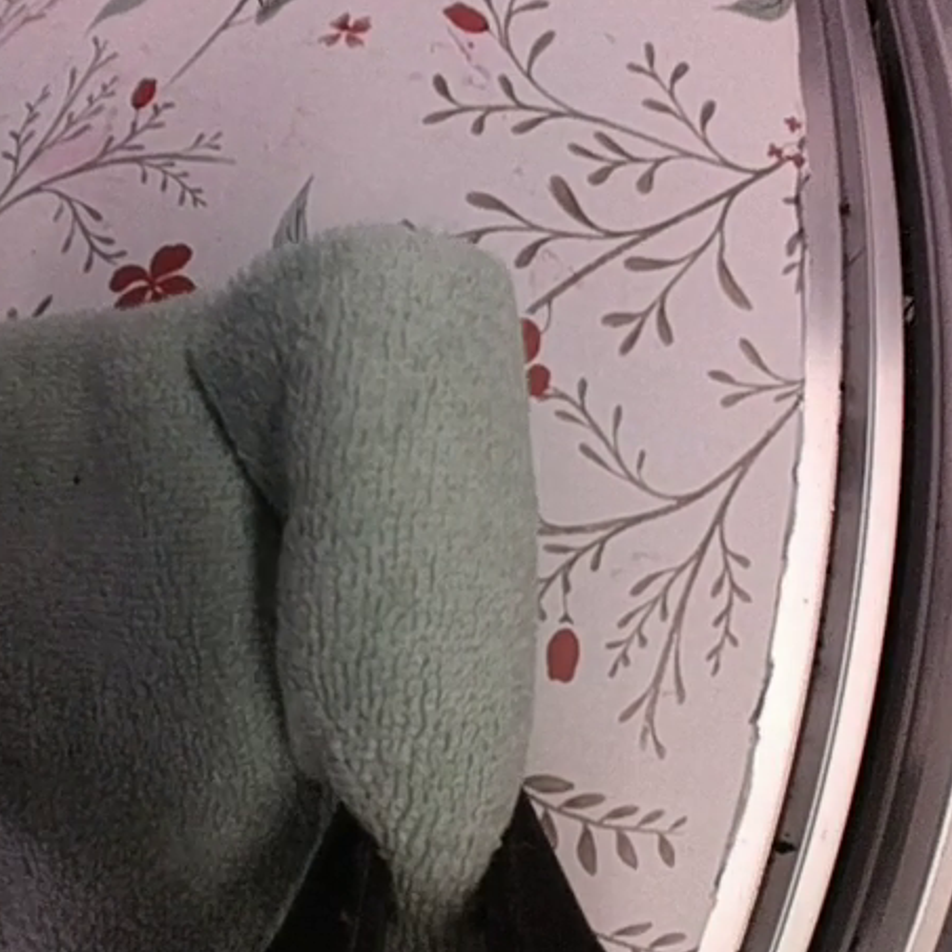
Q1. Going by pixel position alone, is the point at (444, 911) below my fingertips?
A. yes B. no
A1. A. yes

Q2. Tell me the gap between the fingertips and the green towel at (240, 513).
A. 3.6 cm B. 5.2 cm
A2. B. 5.2 cm

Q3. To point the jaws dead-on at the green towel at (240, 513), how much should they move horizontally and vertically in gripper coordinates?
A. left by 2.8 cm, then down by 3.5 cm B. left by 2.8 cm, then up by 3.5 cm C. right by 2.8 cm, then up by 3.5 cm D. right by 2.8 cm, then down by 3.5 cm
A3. B. left by 2.8 cm, then up by 3.5 cm

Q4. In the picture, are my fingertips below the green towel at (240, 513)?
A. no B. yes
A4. B. yes

